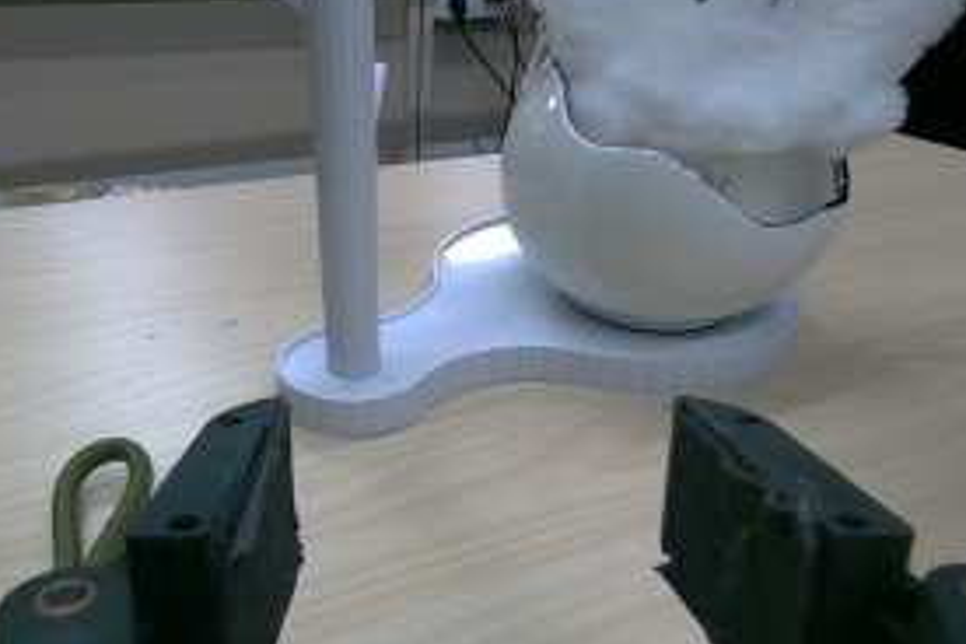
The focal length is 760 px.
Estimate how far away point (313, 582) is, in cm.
21.3
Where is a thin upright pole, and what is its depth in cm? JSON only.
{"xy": [344, 173], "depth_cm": 23.9}
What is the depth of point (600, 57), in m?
0.262
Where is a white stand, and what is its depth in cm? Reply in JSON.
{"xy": [502, 337], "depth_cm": 30.5}
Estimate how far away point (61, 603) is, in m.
0.066
